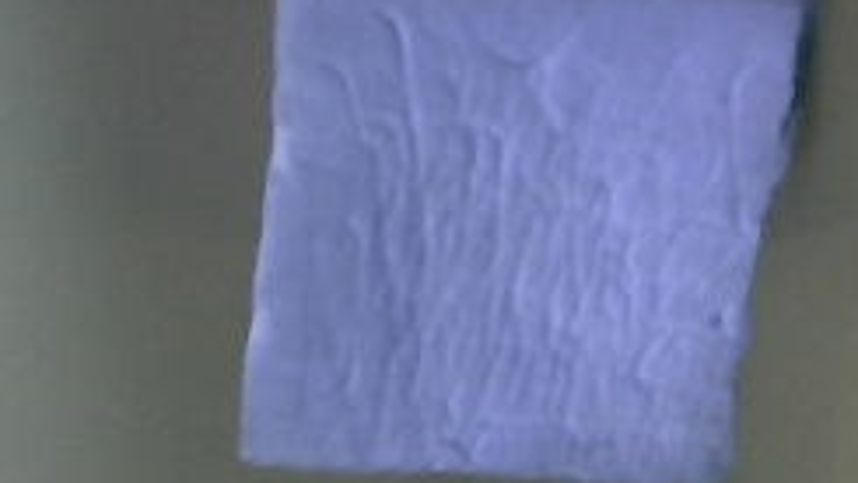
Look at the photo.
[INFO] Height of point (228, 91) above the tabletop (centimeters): 0.0
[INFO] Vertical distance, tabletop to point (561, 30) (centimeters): 5.8
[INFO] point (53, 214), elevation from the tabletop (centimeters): 0.0
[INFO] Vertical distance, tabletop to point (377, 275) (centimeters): 5.8
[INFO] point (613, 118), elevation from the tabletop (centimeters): 5.8
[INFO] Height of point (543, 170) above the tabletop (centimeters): 5.8
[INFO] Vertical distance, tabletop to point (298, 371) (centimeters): 5.8
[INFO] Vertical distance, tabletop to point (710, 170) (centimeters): 5.9
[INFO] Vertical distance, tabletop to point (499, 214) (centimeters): 5.7
